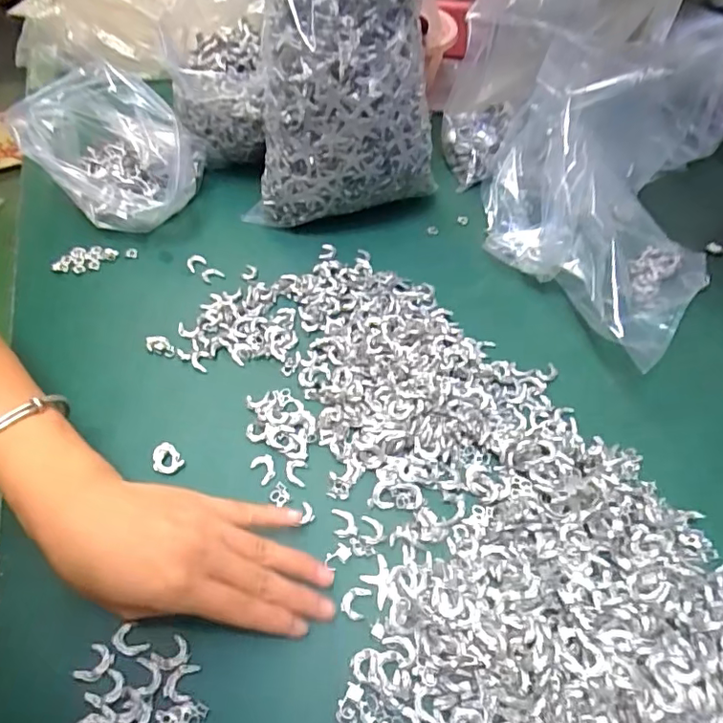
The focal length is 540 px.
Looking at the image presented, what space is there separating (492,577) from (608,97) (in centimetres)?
45.9

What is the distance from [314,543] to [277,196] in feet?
1.01

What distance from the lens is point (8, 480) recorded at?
0.27m

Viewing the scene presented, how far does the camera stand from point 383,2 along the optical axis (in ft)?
1.31

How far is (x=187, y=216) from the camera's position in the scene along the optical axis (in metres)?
0.53

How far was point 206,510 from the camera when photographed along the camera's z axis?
296 mm

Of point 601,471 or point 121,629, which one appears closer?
point 121,629

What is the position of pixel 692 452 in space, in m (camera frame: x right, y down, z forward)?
(0.231, 0.065, 0.411)

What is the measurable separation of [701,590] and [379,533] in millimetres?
182

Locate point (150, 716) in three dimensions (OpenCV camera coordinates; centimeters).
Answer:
(-10.7, 17.8, 26.1)

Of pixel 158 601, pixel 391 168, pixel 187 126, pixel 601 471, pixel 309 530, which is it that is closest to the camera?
pixel 158 601

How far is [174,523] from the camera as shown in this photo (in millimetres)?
275

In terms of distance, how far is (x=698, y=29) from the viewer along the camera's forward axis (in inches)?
26.25

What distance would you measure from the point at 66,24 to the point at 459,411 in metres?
0.68

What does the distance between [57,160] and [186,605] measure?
1.294 feet

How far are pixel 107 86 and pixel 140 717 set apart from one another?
1.598 feet

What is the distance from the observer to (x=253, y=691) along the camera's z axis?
27.7 cm

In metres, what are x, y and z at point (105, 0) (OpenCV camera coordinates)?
(-0.309, -0.433, 0.625)

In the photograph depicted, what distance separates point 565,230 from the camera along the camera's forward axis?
457mm

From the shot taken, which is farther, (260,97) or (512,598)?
(260,97)

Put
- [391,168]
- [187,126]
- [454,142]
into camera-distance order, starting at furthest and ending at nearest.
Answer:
1. [454,142]
2. [187,126]
3. [391,168]

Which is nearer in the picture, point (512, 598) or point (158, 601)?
point (158, 601)

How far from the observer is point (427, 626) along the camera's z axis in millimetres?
303
